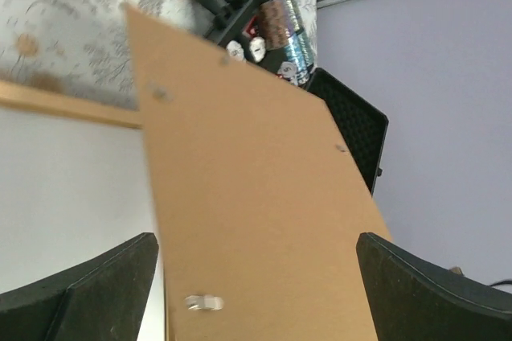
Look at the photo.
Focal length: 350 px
Projected onto the approach axis, the distance from the fingertips to the brown backing board at (265, 207) comes to 9 cm.
Measured left/right from the fingertips, the floral cloth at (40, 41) sits 21 cm left.
To be level with the floral cloth, the gripper must still advance 24 cm.
